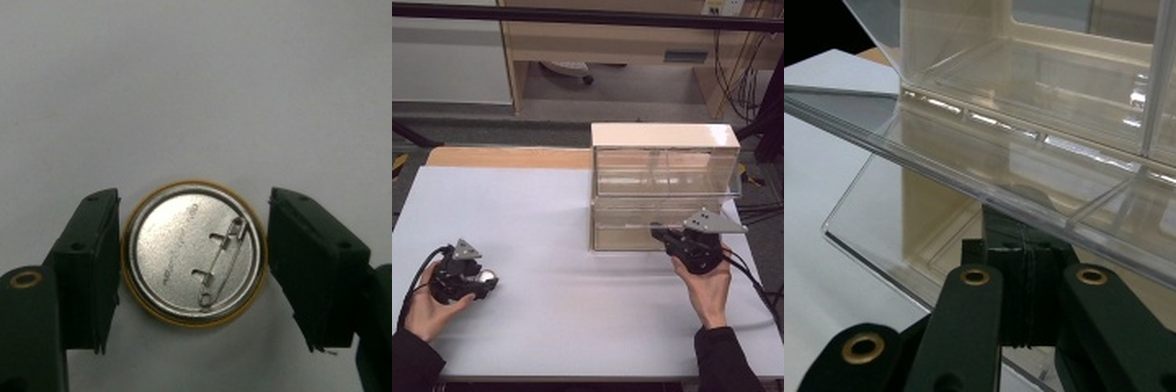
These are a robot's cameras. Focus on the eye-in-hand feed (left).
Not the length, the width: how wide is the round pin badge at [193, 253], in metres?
About 0.036 metres
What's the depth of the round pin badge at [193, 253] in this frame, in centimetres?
About 9.3 centimetres
